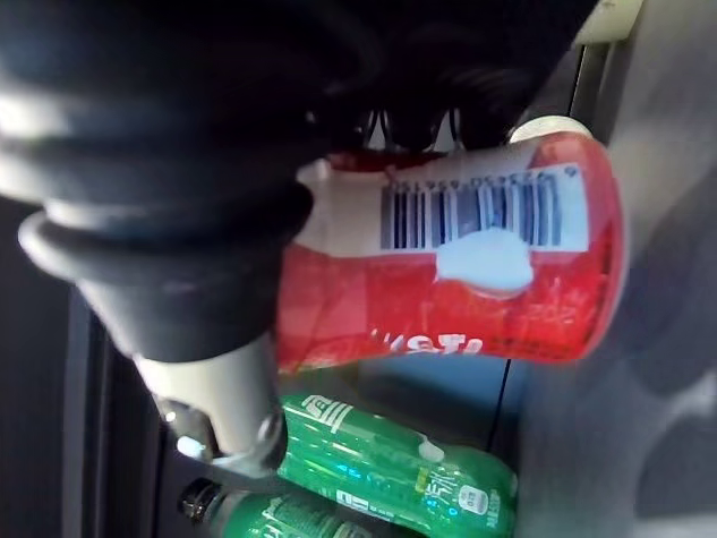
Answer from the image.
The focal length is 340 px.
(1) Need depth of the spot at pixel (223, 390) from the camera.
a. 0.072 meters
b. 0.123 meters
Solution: a
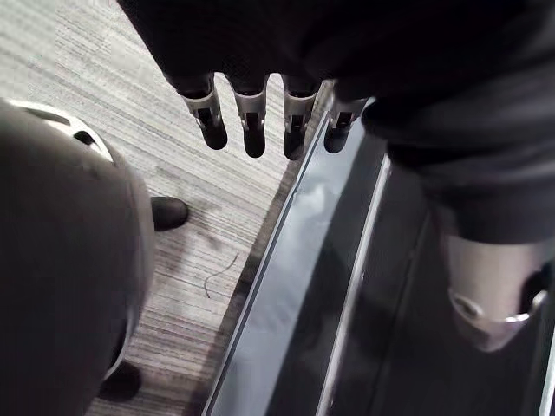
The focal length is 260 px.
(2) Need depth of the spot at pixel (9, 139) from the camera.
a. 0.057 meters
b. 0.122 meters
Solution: b
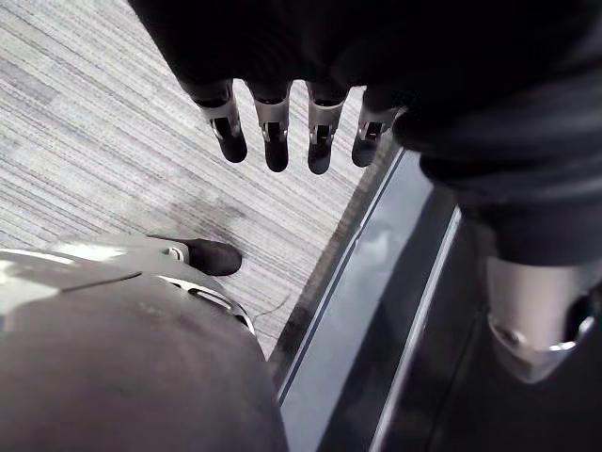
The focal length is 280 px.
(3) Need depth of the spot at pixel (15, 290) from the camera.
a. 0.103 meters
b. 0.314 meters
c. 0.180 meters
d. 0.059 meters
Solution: a
